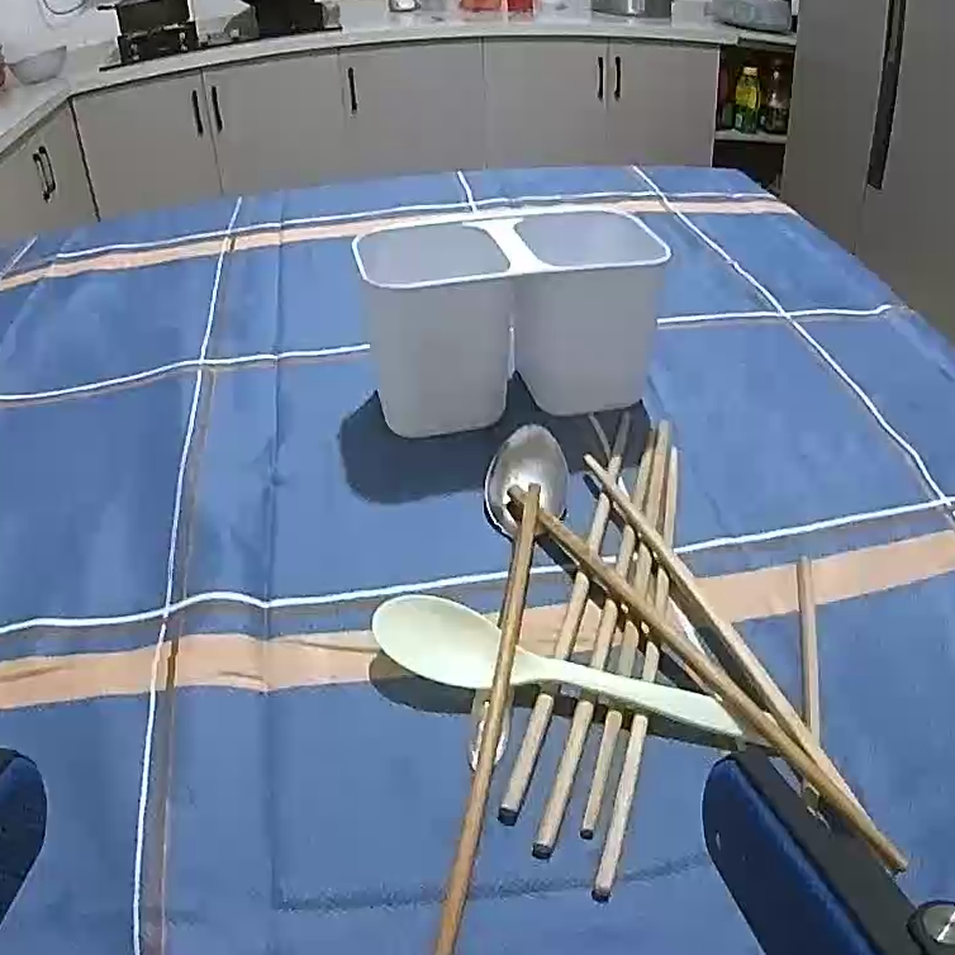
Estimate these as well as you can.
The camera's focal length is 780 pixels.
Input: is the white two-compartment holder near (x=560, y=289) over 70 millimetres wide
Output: yes
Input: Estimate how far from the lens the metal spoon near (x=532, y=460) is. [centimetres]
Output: 35.8 centimetres
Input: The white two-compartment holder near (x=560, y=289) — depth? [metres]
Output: 0.348 metres
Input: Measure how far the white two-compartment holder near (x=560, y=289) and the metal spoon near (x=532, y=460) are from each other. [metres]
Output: 0.083 metres
